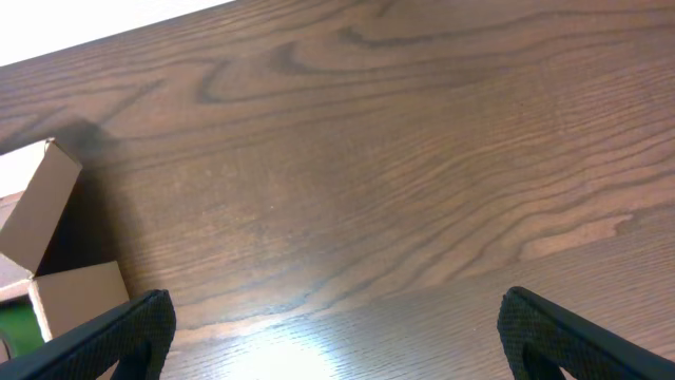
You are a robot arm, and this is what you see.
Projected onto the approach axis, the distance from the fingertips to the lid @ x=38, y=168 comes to 21.0 cm.
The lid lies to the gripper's left.
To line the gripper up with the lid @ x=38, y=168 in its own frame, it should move 26.7 cm to the left and 3.8 cm down.
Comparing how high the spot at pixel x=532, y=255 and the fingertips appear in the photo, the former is higher.
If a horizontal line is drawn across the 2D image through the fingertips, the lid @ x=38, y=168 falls above it.
